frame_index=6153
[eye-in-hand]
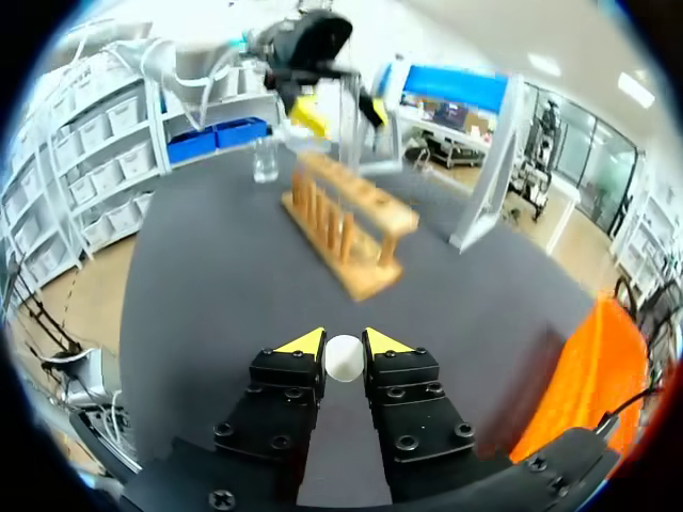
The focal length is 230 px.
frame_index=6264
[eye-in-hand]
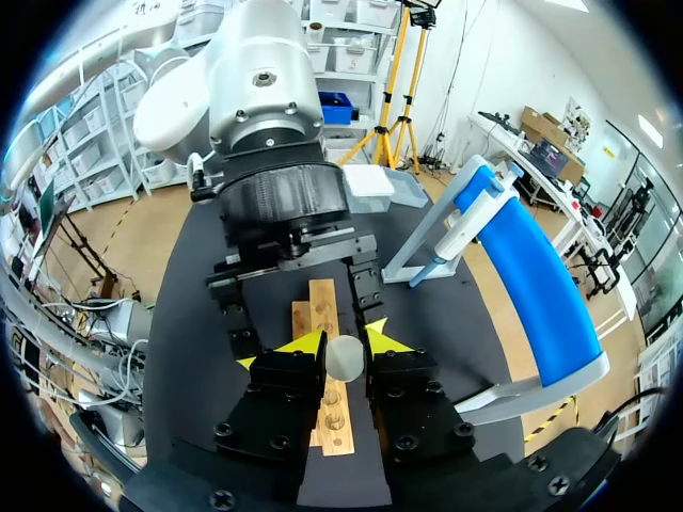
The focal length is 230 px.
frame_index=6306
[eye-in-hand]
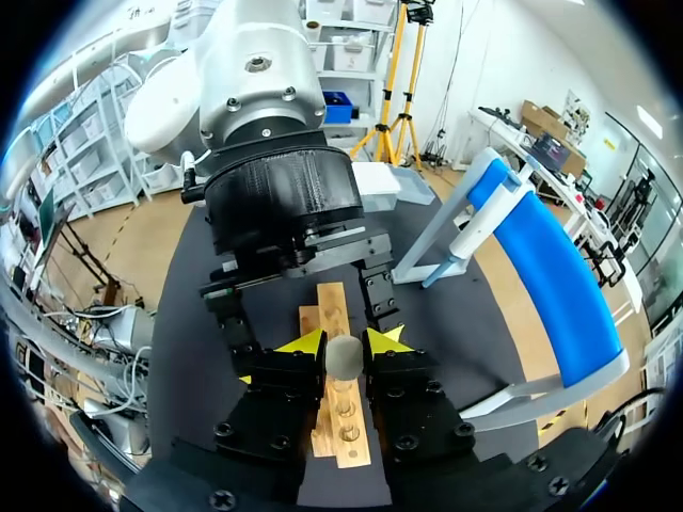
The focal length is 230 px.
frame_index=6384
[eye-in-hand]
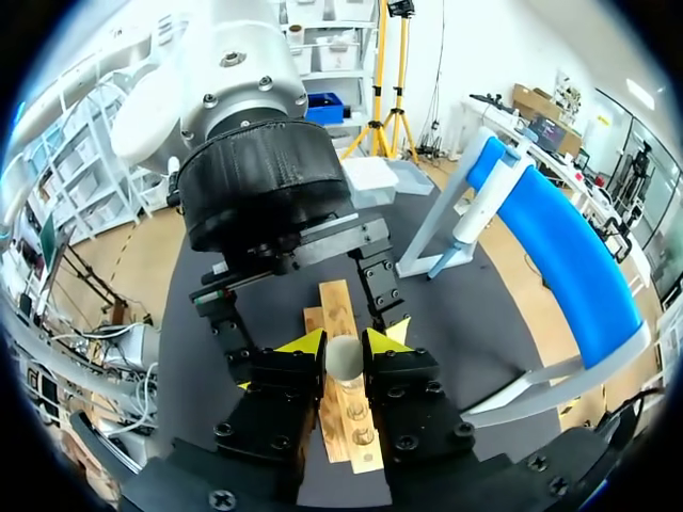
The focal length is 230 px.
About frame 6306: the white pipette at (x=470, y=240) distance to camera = 9 inches
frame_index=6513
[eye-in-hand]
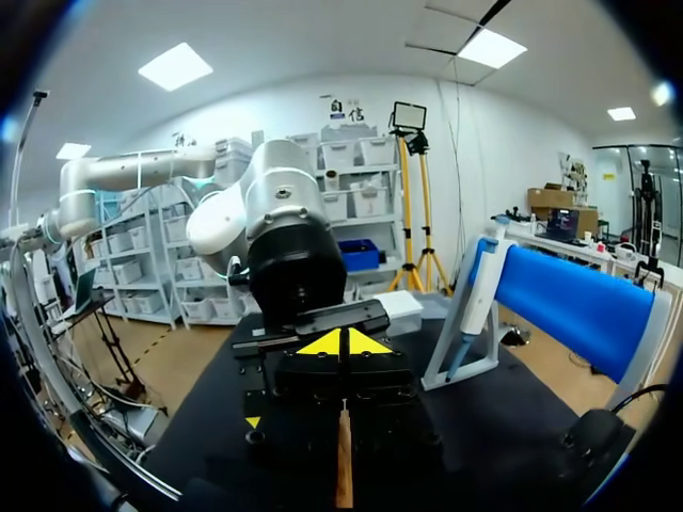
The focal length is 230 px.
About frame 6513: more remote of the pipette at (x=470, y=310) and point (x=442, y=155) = point (x=442, y=155)
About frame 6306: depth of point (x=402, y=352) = 4 inches
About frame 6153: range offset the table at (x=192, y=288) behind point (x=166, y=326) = 2 inches
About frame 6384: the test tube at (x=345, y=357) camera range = 4 inches
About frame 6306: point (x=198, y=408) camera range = 9 inches
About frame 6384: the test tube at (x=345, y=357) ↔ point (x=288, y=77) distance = 7 inches
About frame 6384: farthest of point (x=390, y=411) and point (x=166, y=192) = point (x=166, y=192)
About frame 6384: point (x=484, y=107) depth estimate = 58 inches
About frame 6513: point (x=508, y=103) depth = 83 inches
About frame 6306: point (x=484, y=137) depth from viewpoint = 85 inches
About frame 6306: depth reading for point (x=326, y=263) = 5 inches
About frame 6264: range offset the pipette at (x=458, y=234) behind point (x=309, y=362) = 6 inches
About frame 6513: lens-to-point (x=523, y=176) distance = 90 inches
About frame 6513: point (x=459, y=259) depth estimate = 96 inches
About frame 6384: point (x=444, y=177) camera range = 82 inches
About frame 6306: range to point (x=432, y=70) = 63 inches
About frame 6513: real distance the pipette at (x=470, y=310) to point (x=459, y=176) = 100 inches
